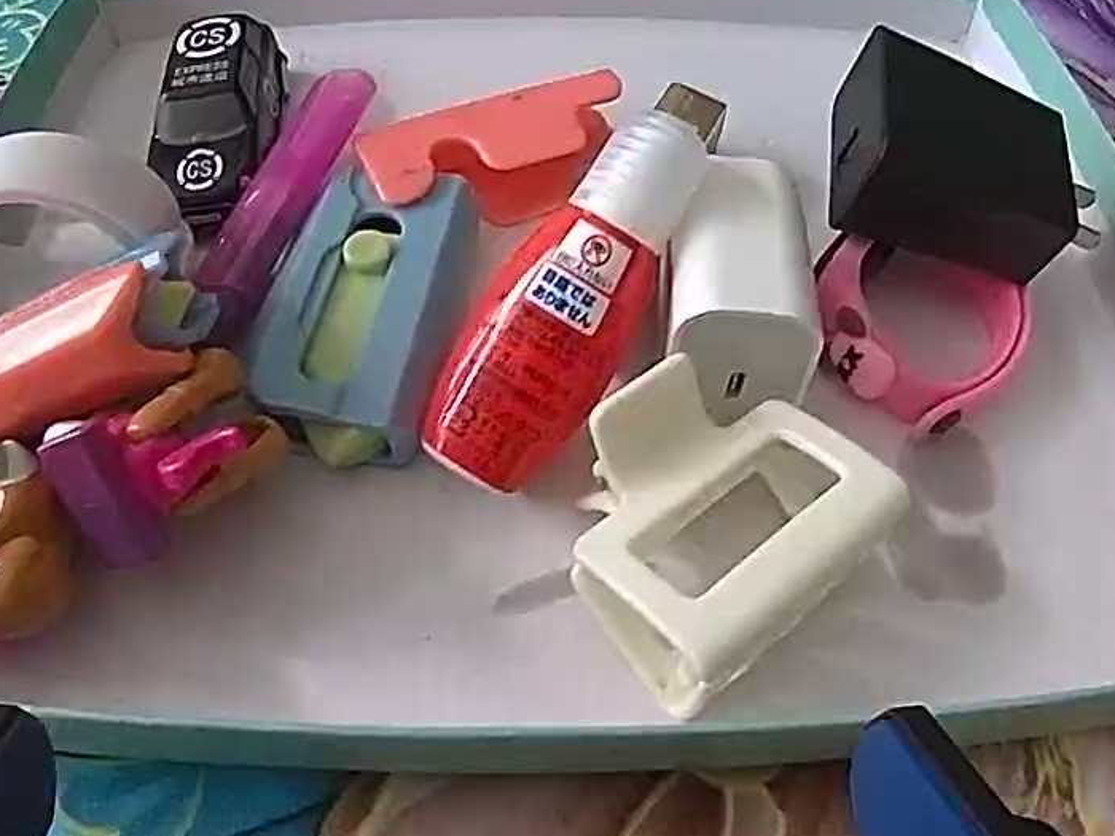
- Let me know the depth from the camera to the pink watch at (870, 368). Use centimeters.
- 18.9 centimeters
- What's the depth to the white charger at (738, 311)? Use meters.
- 0.160 meters
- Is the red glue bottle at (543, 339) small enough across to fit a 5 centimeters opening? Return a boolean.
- True
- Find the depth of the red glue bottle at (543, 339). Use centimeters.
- 17.2 centimeters
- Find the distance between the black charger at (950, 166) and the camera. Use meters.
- 0.173 meters
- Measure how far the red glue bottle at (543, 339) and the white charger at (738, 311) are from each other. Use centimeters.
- 3.5 centimeters
